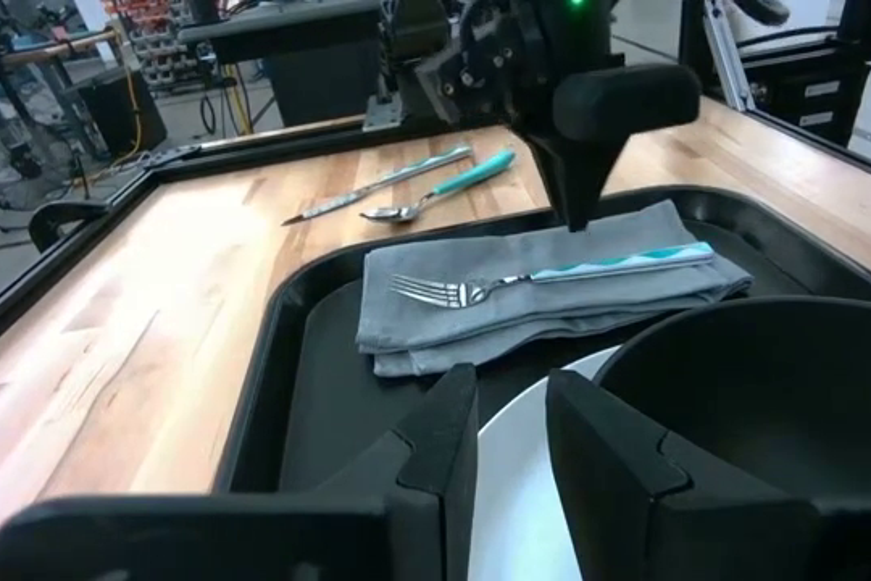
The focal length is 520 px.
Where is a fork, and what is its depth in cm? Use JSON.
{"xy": [549, 278], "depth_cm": 33.8}
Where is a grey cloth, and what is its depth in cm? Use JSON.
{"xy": [426, 315], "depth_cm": 32.6}
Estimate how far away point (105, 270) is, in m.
0.51
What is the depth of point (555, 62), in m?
0.26
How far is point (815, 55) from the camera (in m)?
0.68
